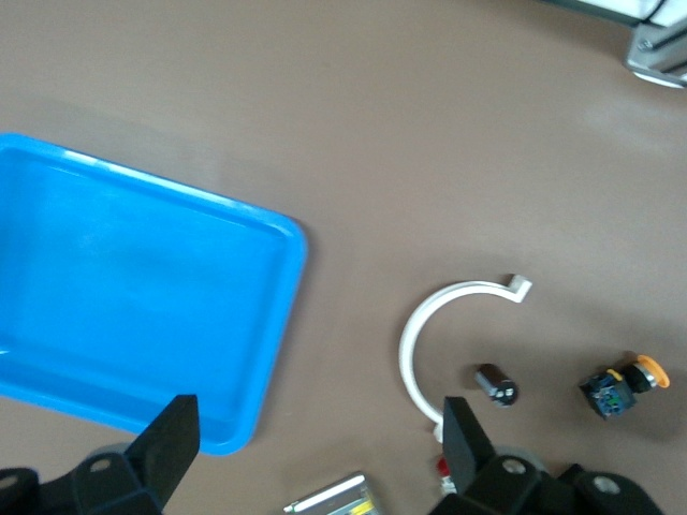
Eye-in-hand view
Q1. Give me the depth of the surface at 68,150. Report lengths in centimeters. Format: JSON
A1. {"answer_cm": 39.7}

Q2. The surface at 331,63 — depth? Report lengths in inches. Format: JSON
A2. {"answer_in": 16.6}

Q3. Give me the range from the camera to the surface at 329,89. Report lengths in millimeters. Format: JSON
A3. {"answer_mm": 425}

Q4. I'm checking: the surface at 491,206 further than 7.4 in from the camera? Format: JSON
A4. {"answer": true}

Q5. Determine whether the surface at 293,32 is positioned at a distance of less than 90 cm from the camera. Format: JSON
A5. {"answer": true}

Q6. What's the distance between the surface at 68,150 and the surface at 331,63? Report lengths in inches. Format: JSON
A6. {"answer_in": 10.7}

